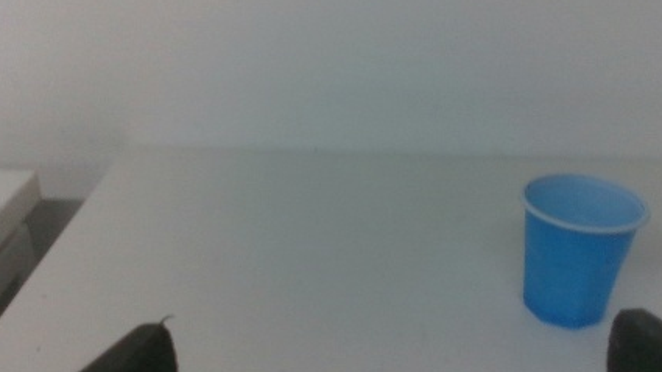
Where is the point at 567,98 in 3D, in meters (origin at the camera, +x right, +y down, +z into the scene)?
(0.213, -0.079, 0.622)

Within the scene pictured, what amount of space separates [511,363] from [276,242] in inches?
7.63

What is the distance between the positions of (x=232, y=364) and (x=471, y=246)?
0.642 feet

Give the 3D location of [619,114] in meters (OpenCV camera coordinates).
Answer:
(0.262, -0.065, 0.627)

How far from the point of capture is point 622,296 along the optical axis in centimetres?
44.1

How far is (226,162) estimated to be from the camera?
0.633 meters

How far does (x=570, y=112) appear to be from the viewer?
2.060 feet

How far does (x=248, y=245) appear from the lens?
50.3 cm

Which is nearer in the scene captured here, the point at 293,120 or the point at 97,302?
the point at 97,302

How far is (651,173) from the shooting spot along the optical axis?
0.607 metres

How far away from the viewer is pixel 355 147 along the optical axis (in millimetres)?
654

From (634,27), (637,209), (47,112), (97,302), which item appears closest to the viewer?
(637,209)

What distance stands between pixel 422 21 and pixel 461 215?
173mm

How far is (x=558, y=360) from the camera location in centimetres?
38.8

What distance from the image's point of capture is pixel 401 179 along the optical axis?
0.599 m

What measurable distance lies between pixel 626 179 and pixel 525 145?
9.5cm

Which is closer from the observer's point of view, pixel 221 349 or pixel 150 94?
pixel 221 349

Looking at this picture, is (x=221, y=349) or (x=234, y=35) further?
(x=234, y=35)

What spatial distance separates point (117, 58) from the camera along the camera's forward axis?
2.049 ft

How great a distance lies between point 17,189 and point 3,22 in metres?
0.142

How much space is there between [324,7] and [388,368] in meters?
0.328

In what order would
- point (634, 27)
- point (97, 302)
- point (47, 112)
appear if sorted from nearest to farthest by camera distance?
point (97, 302) → point (634, 27) → point (47, 112)

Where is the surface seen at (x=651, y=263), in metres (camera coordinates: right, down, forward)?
(0.222, 0.054, 0.477)
